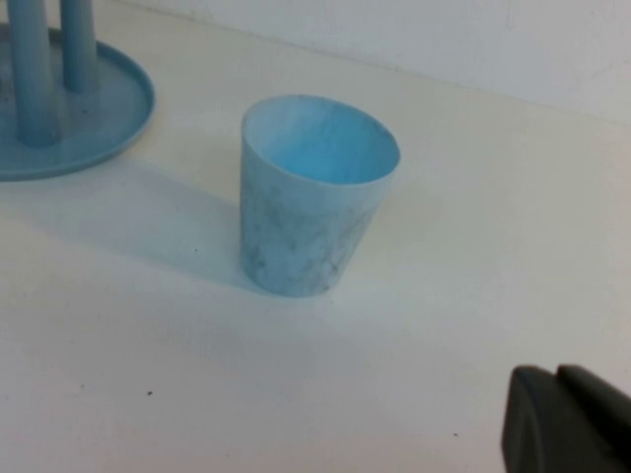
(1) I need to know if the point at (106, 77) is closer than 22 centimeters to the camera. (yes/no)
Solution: No.
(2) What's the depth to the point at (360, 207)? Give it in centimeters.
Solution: Approx. 27.3 centimeters.
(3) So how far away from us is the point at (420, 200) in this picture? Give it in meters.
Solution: Approx. 0.416 meters.
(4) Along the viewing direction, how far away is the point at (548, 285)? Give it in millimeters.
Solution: Approx. 379 millimeters.
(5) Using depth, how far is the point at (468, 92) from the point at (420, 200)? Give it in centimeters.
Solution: Approx. 20.3 centimeters.
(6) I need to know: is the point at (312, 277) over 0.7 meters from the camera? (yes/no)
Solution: No.
